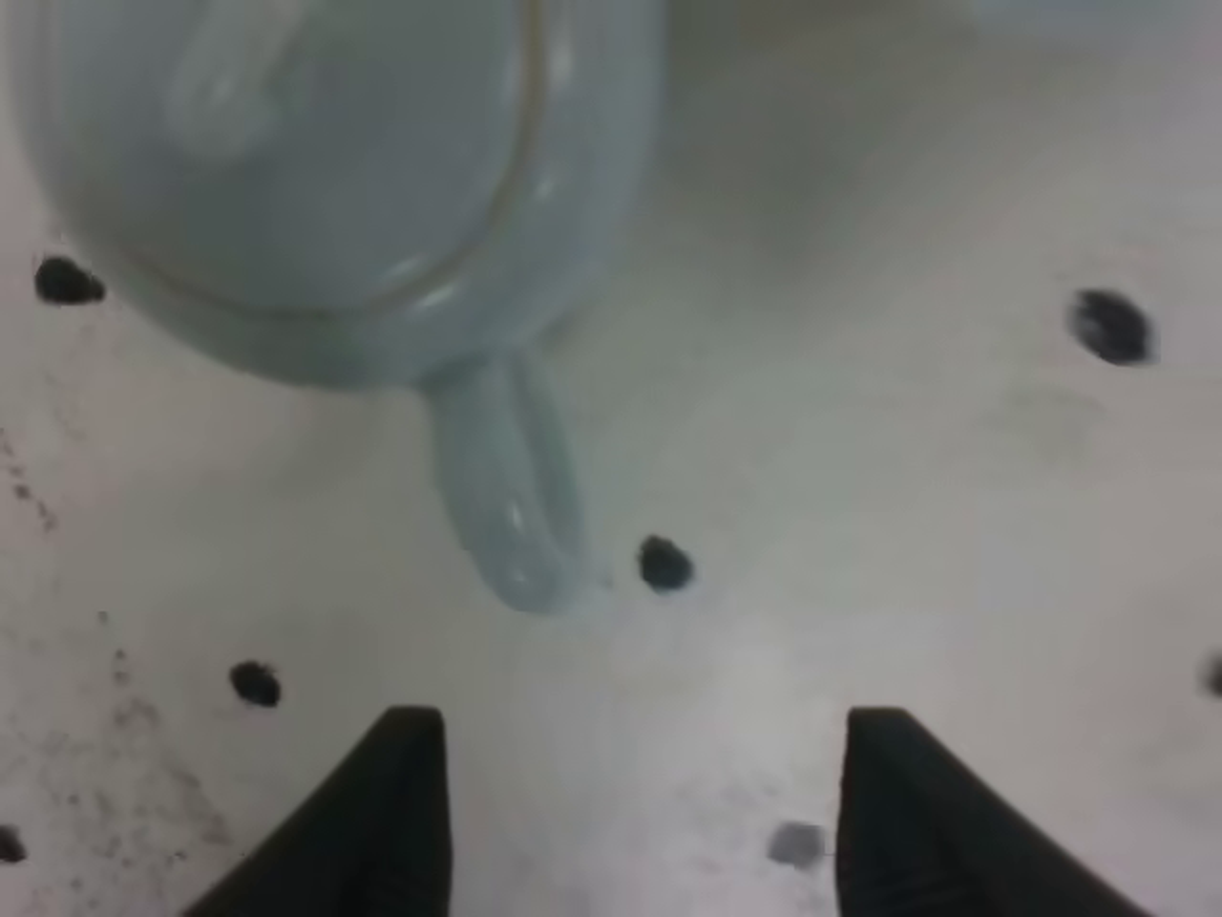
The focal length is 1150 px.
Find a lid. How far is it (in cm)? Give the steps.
Pixel: (291, 157)
Endpoints: (58, 157), (524, 157)
Apparent span = 524 - 58 = 466 px
Real span ~ 4.4 cm
Depth = focal length * real span / apparent span = 1150 * 4.4 / 466 = 10.9 cm
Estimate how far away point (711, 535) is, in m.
0.200
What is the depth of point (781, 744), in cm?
21.1
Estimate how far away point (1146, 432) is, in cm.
19.2
